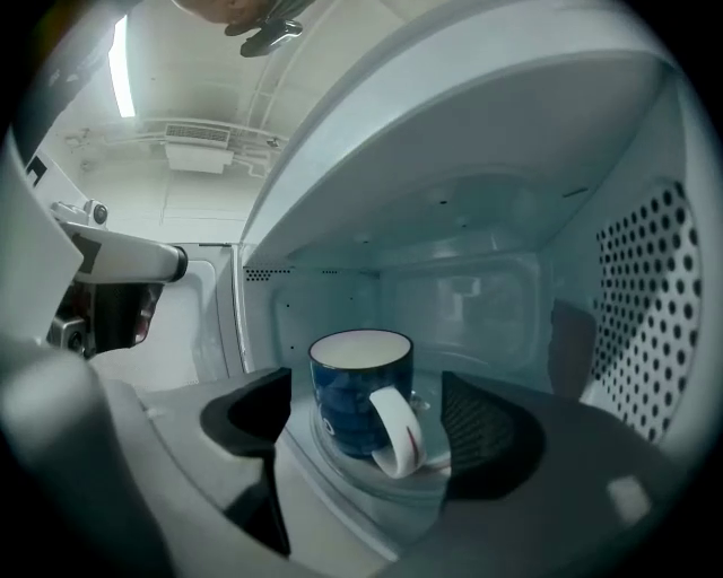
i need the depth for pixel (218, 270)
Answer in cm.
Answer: 17.2 centimetres.
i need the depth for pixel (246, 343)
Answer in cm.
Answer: 18.3 centimetres.
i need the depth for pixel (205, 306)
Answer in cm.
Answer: 16.1 centimetres.
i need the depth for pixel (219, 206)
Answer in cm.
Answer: 210.7 centimetres.
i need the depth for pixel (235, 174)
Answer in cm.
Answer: 219.9 centimetres.
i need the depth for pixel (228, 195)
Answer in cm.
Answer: 218.6 centimetres.
